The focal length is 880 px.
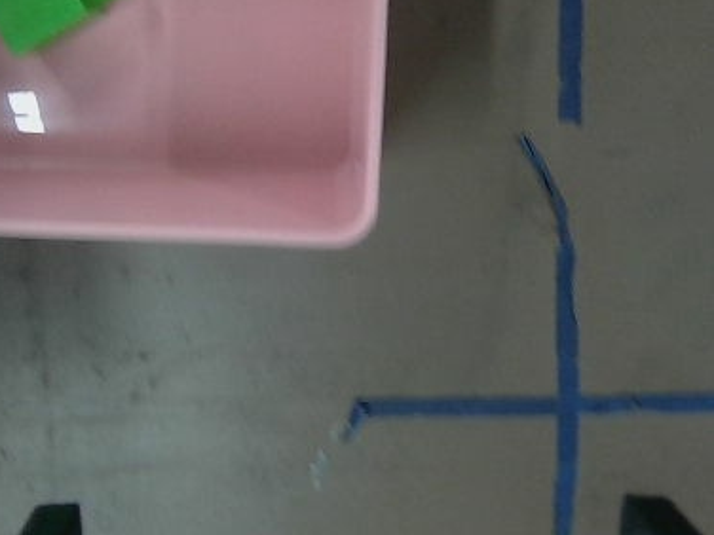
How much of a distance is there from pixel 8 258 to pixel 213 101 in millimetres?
129

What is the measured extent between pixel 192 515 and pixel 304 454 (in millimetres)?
67

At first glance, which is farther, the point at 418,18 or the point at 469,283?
the point at 469,283

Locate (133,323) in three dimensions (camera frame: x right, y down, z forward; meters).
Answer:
(-0.109, 0.027, 0.427)

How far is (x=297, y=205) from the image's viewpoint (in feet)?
1.12

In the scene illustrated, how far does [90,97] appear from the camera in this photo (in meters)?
0.40

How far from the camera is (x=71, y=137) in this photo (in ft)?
1.31

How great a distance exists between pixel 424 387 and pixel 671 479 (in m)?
0.12

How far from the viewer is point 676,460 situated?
0.44 m

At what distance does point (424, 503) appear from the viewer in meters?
0.45

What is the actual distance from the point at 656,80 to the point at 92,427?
0.31 meters

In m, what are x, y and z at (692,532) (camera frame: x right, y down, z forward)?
(0.049, 0.039, 0.138)

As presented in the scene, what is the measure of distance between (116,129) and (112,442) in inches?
6.25

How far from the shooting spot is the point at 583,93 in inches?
15.58

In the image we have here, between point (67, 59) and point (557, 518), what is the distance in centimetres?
32.1

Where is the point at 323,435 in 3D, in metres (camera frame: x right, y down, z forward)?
(-0.017, 0.082, 0.440)

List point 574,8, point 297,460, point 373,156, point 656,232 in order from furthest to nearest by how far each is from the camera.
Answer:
point 297,460 → point 656,232 → point 574,8 → point 373,156

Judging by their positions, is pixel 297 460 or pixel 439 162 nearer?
pixel 439 162

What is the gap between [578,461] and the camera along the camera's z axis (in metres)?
0.44

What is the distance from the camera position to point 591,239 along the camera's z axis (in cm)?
41.3

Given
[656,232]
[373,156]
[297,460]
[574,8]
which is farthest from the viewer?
[297,460]

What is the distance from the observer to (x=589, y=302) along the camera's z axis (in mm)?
421
